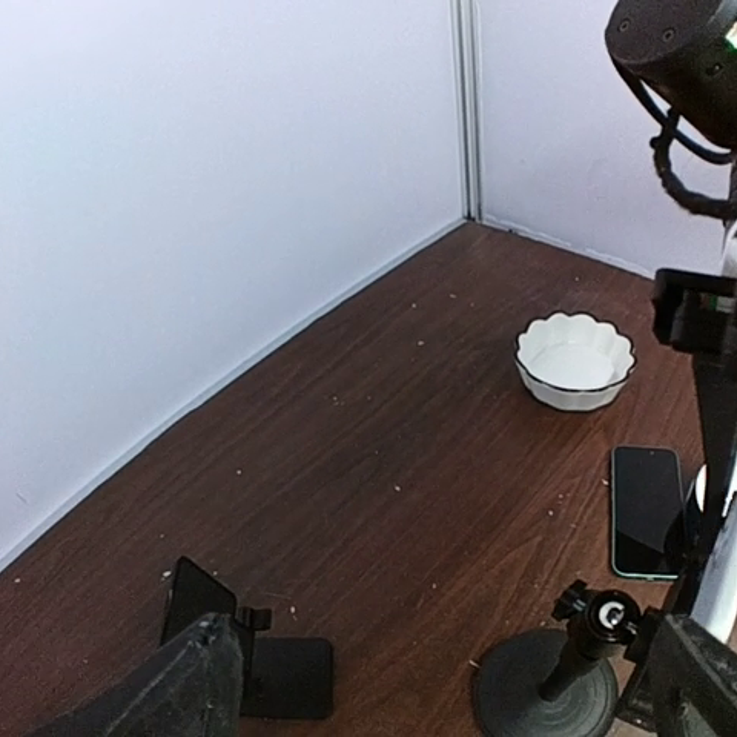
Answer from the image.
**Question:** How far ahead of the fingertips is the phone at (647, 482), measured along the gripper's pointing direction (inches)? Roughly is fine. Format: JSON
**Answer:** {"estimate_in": 13}

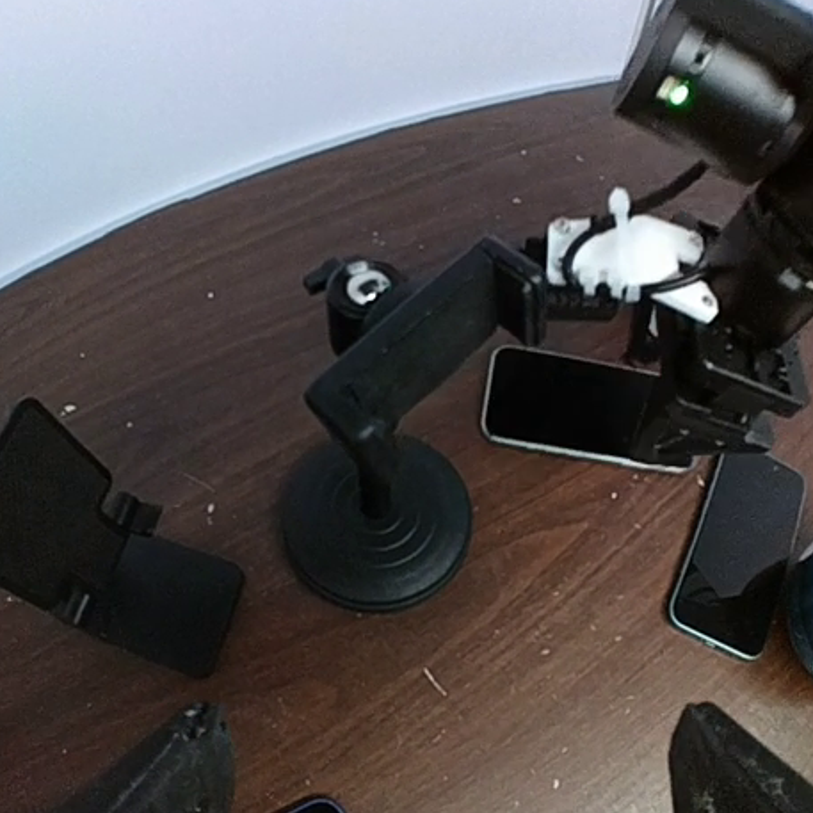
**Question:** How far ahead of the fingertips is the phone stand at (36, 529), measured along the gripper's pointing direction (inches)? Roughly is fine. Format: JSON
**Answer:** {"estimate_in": 4}

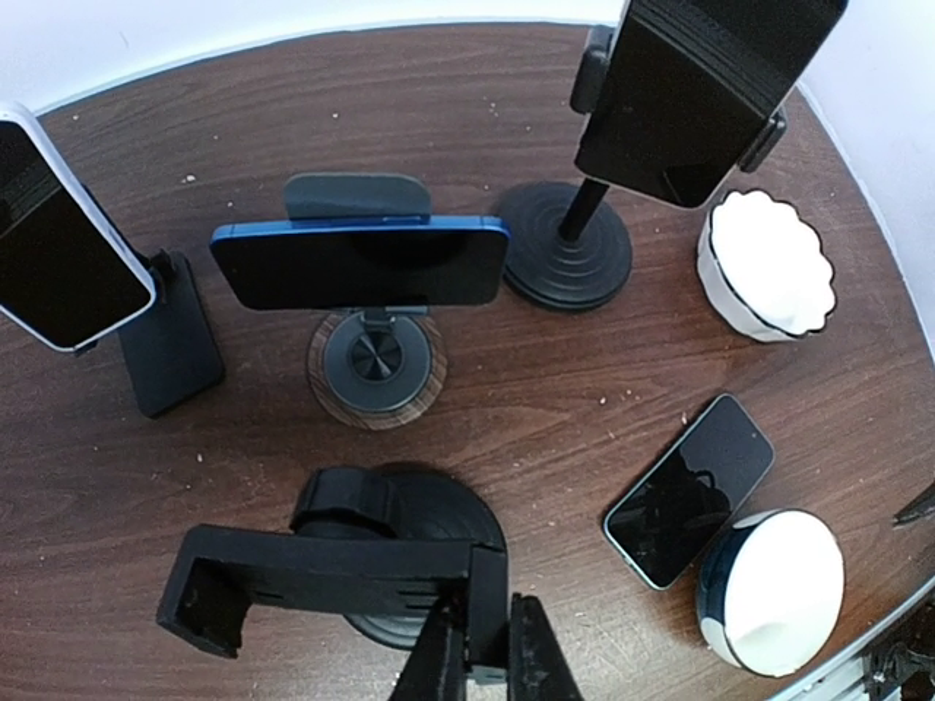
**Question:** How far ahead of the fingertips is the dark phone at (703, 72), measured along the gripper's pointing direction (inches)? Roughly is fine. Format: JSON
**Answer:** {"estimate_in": 5}

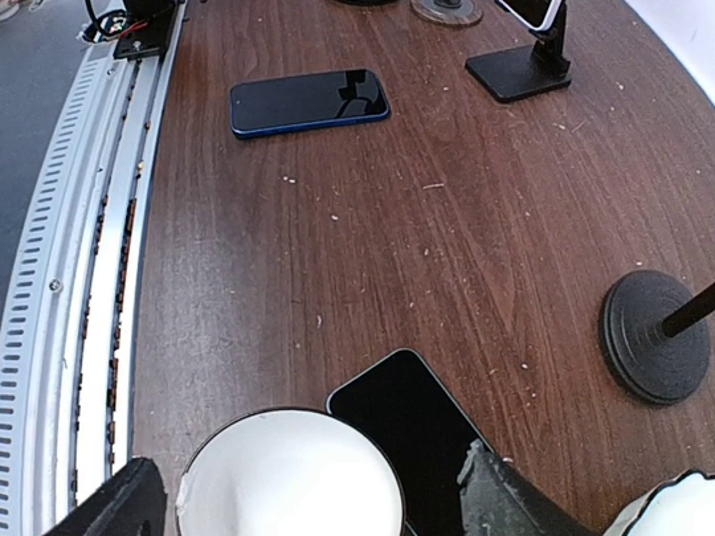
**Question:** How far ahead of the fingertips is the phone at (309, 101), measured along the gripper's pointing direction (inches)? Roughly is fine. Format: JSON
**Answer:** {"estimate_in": 15}

